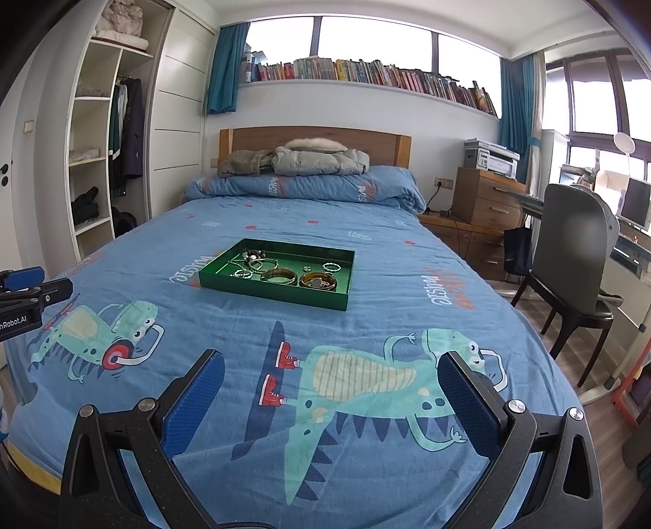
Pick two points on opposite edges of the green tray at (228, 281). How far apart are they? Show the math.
Real size ≈ 31.0 cm
Edges: (212, 259), (350, 281)
Size in pixels = √((350 − 212)² + (281 − 259)²) = 140 px
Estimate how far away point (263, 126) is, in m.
1.74
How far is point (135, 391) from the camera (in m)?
0.23
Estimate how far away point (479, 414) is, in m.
0.07
